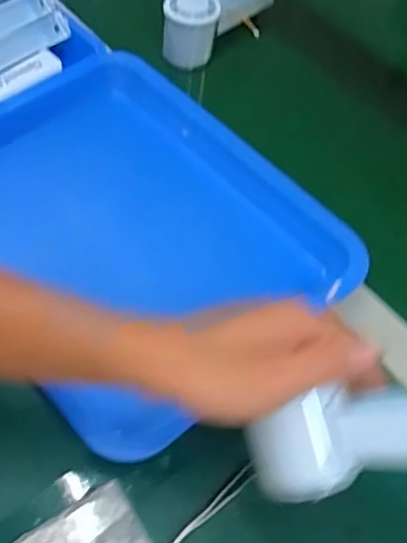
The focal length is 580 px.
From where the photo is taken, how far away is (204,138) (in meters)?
0.542

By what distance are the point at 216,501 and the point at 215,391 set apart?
0.450 feet

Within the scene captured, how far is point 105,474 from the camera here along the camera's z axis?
38.6 cm

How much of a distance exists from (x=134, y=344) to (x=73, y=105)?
1.082 feet

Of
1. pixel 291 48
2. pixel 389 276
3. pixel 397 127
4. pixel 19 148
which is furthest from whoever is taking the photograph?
pixel 389 276

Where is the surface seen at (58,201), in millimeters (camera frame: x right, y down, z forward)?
(-142, -68, 551)

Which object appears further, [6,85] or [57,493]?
[6,85]

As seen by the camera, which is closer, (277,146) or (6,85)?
(6,85)

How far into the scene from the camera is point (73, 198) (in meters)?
0.554

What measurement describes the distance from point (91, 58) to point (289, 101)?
305 mm

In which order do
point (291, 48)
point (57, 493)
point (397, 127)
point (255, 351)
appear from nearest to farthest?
point (255, 351) → point (57, 493) → point (291, 48) → point (397, 127)

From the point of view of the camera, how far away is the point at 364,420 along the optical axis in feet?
0.982

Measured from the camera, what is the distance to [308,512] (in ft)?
1.491

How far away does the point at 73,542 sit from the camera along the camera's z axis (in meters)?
0.358

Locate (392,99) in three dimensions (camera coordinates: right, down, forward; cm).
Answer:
(23.5, -21.8, 78.1)

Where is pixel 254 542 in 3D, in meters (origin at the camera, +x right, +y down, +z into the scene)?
(0.037, 0.206, 0.447)

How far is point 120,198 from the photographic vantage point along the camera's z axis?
0.559 meters

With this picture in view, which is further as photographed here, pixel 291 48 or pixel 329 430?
pixel 291 48

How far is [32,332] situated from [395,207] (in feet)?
2.265

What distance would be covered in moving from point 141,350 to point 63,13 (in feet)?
1.445

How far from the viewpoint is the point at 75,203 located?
1.821 feet

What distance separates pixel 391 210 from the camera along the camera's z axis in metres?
0.878

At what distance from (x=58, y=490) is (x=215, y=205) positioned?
284 mm
